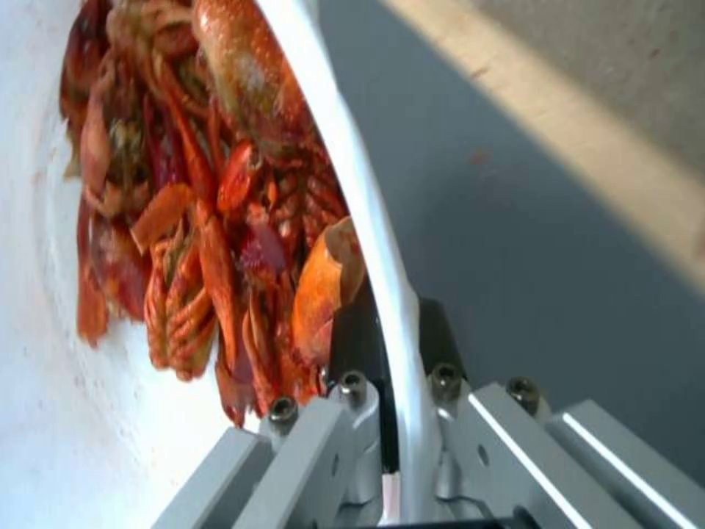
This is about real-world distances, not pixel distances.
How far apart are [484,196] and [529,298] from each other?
0.158 ft

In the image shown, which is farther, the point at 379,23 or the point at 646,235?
the point at 379,23

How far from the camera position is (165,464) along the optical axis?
19.4cm

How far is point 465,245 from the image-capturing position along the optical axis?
20.6cm

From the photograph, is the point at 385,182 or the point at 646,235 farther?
the point at 385,182

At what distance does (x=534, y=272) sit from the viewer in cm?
19.3

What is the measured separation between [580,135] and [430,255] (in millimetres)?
88

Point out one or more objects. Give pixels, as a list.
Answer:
- shrimp (198, 221)

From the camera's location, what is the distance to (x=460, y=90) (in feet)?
0.675

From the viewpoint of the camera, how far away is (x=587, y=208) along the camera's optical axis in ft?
0.594

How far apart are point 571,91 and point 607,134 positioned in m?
0.024

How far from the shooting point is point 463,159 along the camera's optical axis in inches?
8.09

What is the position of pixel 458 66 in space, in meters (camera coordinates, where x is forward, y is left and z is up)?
(0.206, -0.059, 0.086)

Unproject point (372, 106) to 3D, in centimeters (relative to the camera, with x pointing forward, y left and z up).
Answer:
(23.0, -1.1, 7.7)

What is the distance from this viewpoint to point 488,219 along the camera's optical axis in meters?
0.200

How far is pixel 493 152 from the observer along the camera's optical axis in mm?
198

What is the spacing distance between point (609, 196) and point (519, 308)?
59 millimetres
